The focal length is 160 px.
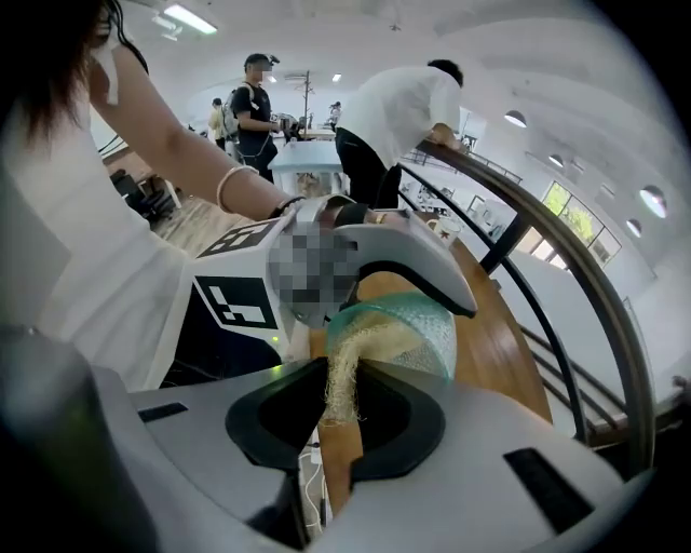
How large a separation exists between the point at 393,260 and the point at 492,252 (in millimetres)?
647

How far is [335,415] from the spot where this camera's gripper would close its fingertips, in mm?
39

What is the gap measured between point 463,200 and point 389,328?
501.9cm

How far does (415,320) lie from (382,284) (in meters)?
0.321

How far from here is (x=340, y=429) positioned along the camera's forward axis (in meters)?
0.220

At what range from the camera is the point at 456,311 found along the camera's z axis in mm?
93

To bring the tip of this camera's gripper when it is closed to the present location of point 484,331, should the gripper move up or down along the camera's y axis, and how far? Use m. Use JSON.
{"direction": "down", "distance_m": 0.083}

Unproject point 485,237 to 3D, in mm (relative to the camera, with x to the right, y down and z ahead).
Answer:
(560, -163, 514)

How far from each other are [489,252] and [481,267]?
79mm

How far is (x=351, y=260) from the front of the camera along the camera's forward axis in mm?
99

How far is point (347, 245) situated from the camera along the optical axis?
9.5cm

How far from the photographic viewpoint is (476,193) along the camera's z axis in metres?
3.379

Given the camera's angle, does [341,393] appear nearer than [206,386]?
No

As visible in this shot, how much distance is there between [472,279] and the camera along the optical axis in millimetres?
440

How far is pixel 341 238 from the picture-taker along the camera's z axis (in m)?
0.094

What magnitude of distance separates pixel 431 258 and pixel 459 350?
35.2 cm

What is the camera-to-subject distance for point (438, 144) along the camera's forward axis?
60.8cm

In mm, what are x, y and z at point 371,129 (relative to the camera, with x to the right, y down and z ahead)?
(127, -662, 569)

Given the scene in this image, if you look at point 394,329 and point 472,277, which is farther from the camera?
point 472,277

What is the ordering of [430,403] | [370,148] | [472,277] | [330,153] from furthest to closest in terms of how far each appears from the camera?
[330,153], [370,148], [472,277], [430,403]

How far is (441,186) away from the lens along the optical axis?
3423 millimetres

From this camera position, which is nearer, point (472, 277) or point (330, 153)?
point (472, 277)

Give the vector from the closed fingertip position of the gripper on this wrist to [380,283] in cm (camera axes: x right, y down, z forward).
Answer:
(10.3, -3.9, 30.7)

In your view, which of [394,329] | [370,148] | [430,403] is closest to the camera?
[430,403]

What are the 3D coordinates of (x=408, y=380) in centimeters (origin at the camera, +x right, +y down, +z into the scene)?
(3.2, 5.1, 7.0)

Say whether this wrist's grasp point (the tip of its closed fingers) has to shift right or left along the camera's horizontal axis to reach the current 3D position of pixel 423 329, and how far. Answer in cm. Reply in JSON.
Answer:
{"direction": "right", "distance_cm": 4.9}

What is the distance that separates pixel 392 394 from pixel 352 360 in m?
0.034
